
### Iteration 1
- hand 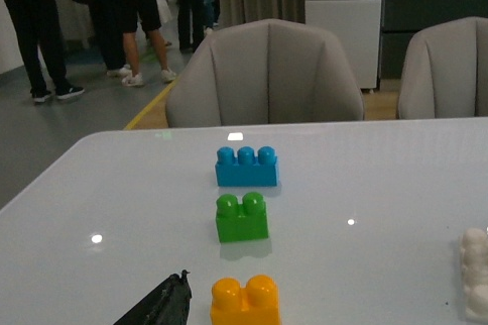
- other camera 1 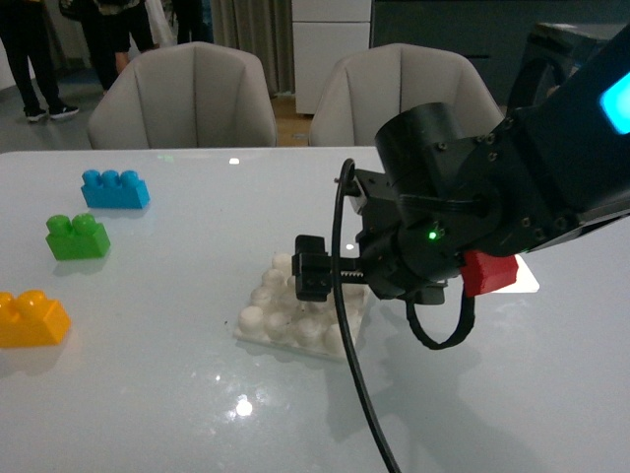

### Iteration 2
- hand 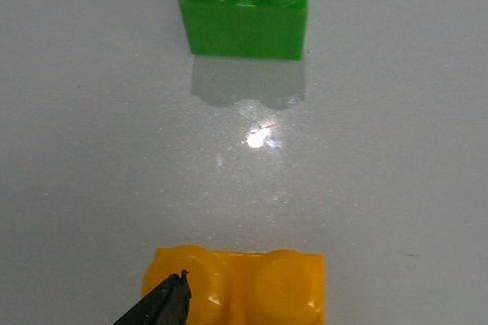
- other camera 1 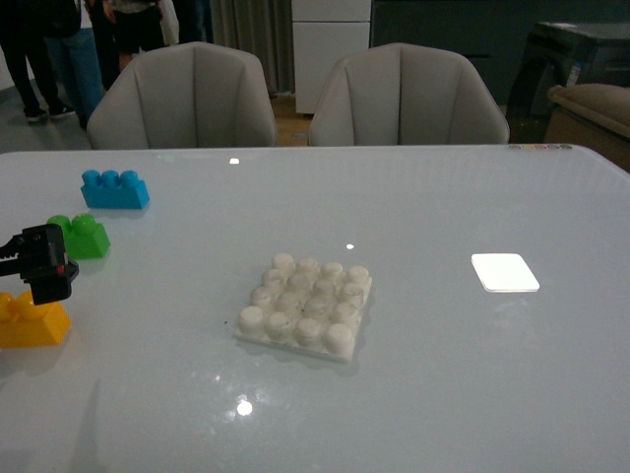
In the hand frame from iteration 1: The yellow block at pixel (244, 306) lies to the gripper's left.

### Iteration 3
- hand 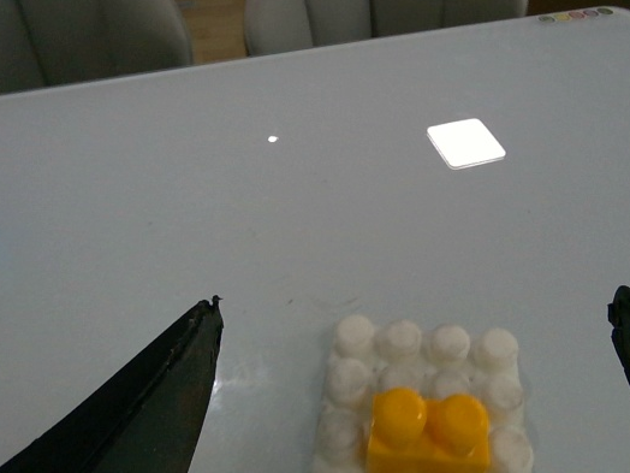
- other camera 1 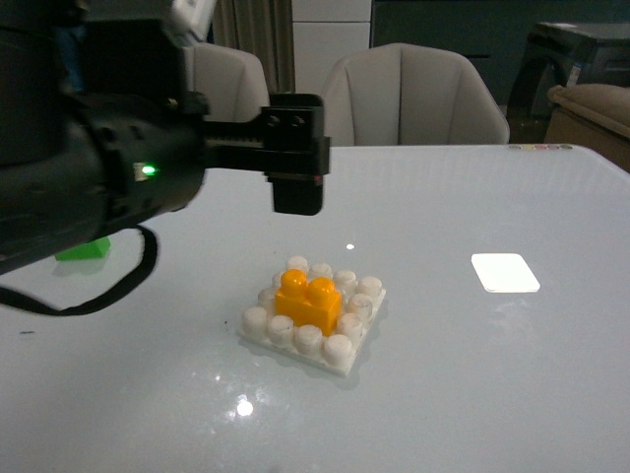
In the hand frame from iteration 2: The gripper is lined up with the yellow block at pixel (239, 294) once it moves 3 cm left and 3 cm down.
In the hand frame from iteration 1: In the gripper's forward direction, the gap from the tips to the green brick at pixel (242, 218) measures 34 cm.
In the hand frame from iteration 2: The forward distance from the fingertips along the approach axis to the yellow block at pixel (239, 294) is 2 cm.
